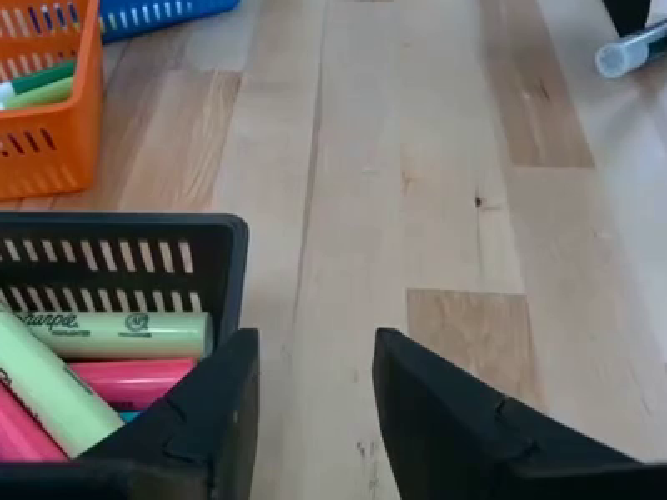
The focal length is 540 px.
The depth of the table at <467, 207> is 9.8 inches.
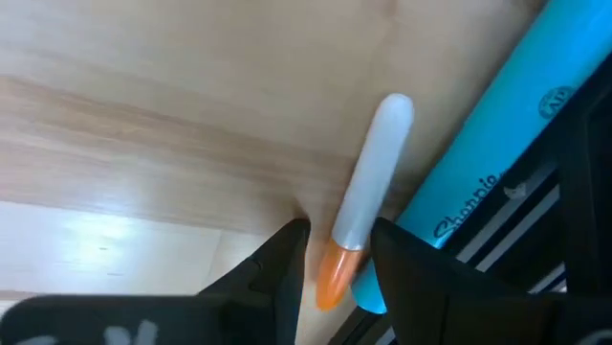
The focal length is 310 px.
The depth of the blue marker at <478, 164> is 3.3 inches.
